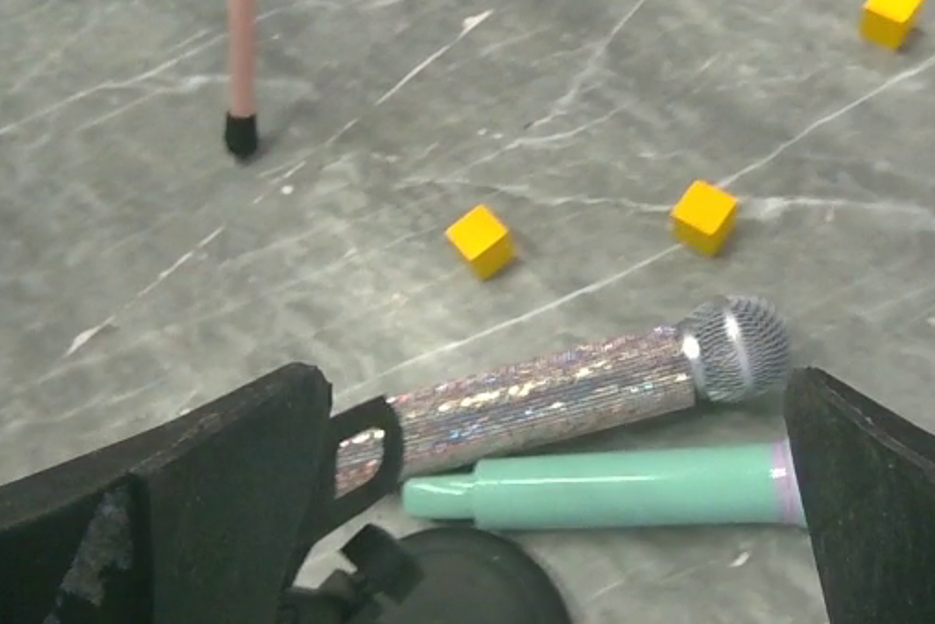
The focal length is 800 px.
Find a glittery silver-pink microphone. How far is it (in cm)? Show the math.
Position in the image: (622, 381)
Edges: (581, 345), (601, 430)
Size in pixels = √((601 − 581)² + (430 − 345)²) = 87 px
True size ≈ 3.9 cm
Depth = focal length × true size ÷ size in pixels = 800 × 3.9 ÷ 87 = 35.9 cm
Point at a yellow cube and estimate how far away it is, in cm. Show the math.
Position in the image: (705, 211)
Edges: (688, 246), (720, 188)
Size in pixels = √((720 − 688)² + (246 − 188)²) = 66 px
True size ≈ 3.4 cm
Depth = focal length × true size ÷ size in pixels = 800 × 3.4 ÷ 66 = 41.2 cm
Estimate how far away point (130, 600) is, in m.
0.088
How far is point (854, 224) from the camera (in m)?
0.427
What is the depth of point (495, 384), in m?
0.368
